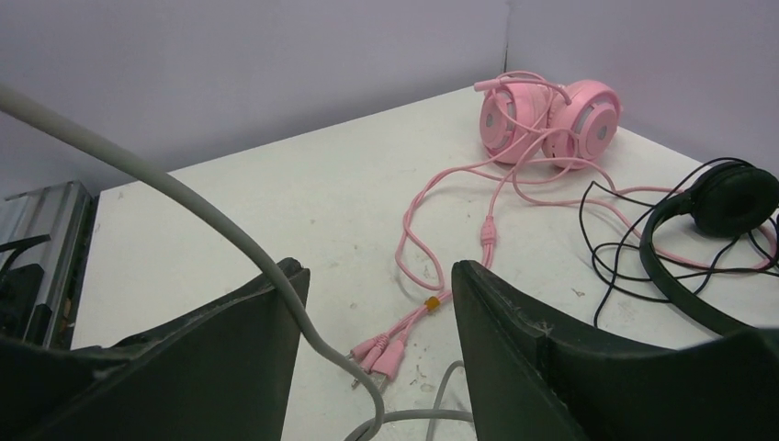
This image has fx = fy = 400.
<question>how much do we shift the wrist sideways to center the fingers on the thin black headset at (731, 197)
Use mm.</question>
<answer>315 to the right</answer>
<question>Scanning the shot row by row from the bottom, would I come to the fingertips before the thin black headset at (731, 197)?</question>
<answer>yes</answer>
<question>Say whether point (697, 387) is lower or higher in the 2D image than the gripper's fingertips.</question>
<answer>lower</answer>
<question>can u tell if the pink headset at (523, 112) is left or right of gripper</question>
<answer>right</answer>
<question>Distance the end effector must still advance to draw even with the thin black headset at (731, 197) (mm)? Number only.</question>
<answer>161</answer>
